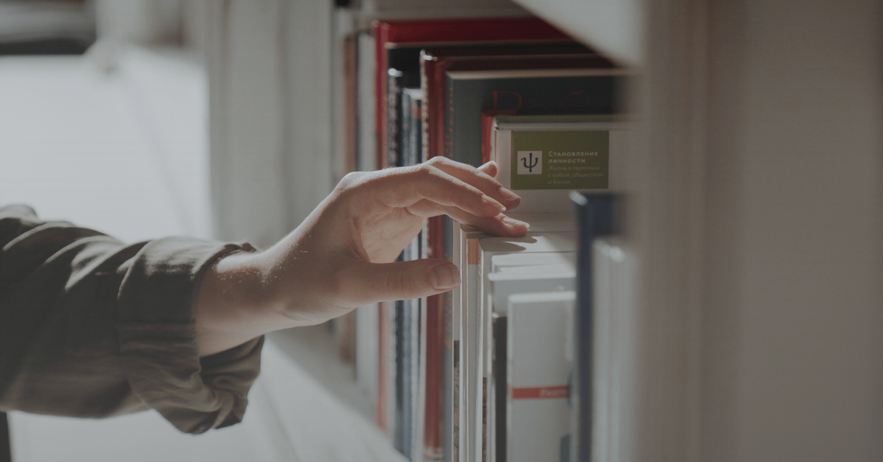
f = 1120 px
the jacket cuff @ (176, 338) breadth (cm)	11.5
